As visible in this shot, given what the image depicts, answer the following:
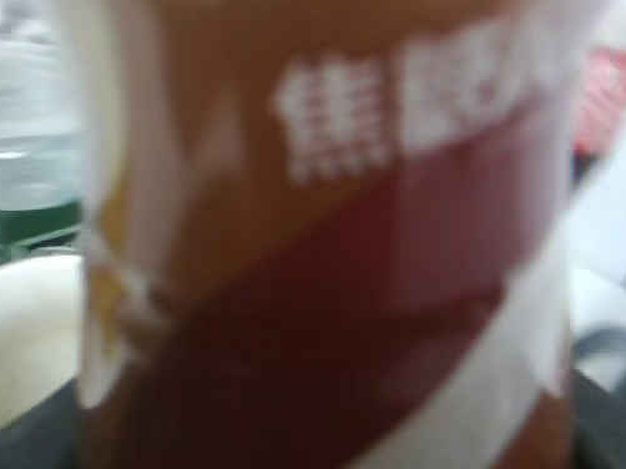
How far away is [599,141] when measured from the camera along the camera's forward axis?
0.253 m

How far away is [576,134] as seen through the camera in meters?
0.251

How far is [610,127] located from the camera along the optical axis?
0.821 feet

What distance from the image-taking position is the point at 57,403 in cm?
8.7

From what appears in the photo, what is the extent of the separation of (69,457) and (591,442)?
2.43 inches

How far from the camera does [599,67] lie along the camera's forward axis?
23.7 cm

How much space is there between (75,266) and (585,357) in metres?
0.205

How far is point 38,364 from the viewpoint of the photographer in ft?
0.673

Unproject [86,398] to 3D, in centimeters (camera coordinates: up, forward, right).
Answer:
(-2.3, 8.8, -3.2)

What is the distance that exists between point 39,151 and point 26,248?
3.6 cm

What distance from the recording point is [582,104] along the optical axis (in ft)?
0.796

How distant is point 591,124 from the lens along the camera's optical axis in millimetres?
247

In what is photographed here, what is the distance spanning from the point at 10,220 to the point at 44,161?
0.024 meters

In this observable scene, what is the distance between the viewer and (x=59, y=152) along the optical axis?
0.208 meters

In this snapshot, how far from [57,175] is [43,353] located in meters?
0.059

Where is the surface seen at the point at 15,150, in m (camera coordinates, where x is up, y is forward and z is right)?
(0.027, 0.203, -0.096)

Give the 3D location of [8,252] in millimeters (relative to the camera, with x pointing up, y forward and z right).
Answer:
(-6, 218, -106)
